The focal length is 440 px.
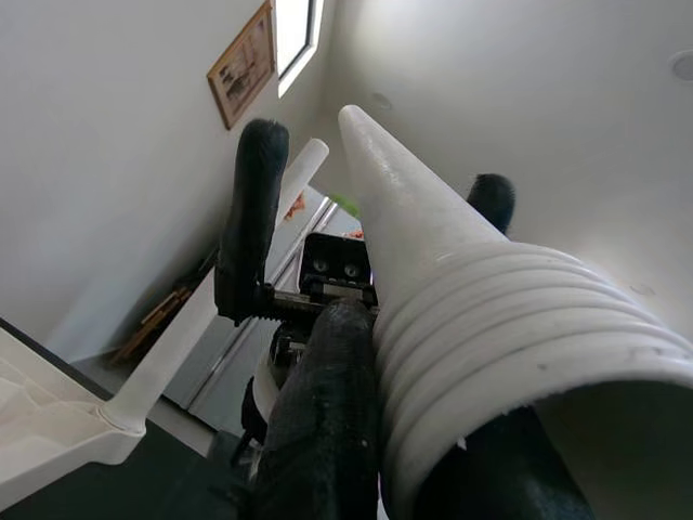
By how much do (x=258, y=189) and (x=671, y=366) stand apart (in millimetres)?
116

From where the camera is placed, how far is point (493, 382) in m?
0.069

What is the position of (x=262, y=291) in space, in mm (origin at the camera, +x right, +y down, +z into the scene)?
(-32, 12, 163)

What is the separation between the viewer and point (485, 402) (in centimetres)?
6.8

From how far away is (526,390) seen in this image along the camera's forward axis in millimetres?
67

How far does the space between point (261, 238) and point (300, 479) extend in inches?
3.91

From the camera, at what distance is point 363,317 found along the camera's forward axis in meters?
0.081

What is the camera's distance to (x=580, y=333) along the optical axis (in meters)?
0.071

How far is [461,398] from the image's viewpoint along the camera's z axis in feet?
0.226

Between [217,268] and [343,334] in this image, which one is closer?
[343,334]

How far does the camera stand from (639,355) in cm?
6.8

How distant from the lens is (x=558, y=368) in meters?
0.068

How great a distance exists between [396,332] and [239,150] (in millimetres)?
96

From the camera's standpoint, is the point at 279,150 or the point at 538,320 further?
the point at 279,150

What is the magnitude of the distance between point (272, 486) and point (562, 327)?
2.07 inches

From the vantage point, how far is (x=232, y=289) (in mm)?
159

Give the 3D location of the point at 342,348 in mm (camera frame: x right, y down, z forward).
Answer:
(-1, 14, 72)

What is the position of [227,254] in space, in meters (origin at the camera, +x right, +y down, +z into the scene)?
(-0.043, -0.002, 0.154)

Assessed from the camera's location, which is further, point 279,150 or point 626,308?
point 279,150

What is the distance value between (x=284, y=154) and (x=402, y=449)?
0.339ft

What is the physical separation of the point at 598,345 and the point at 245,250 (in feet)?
0.371
